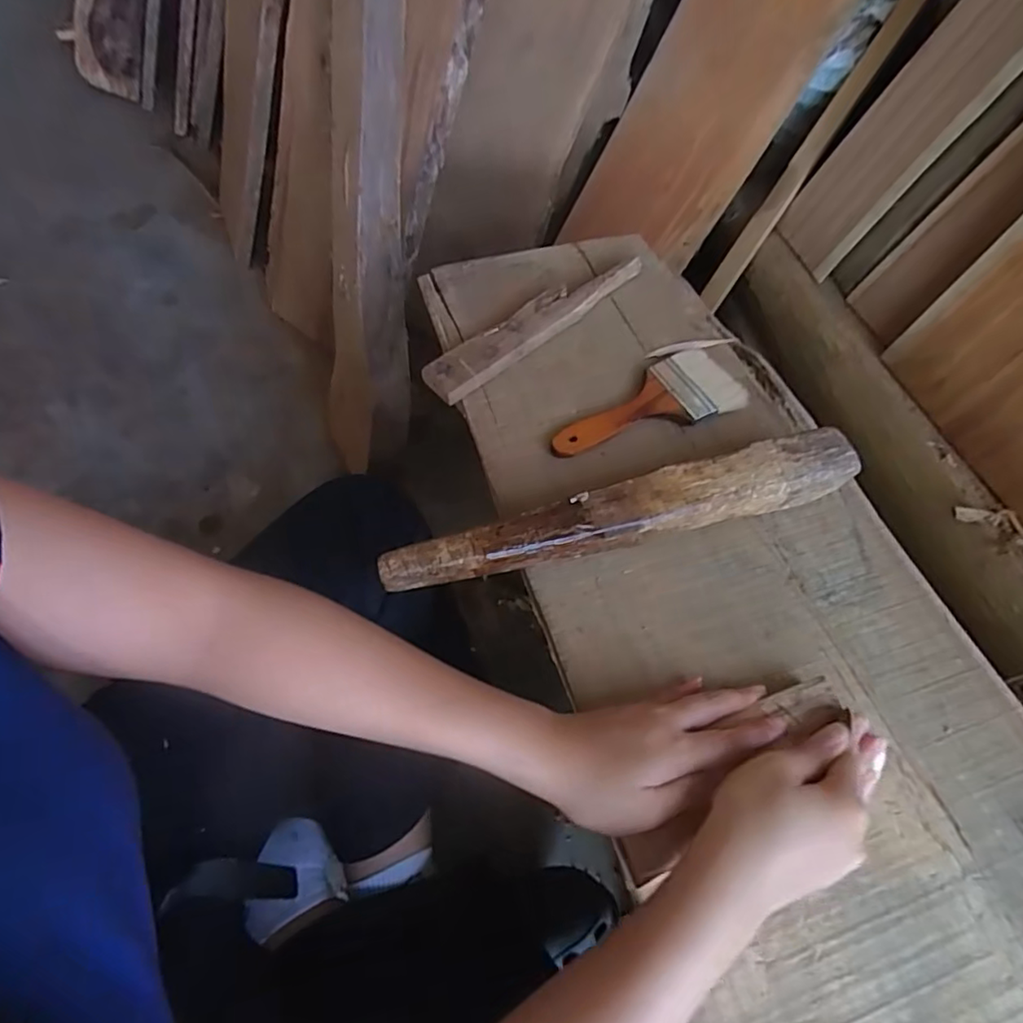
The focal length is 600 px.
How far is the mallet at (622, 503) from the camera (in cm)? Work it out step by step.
Edge pixels: (378, 564), (857, 455)
Actual span across the view: about 38.3 cm
Span in the image = sqrt((857 - 378)^2 + (564 - 455)^2) = 491 px
Distance = focal length * actual span / span in the image = 600 * 38.3 / 491 = 46.8 cm
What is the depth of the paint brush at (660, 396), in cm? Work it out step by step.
Edge pixels: (551, 444), (745, 388)
Actual span across the view: about 18.9 cm
Span in the image = sqrt((745 - 551)^2 + (444 - 388)^2) = 202 px
Distance = focal length * actual span / span in the image = 600 * 18.9 / 202 = 56.1 cm
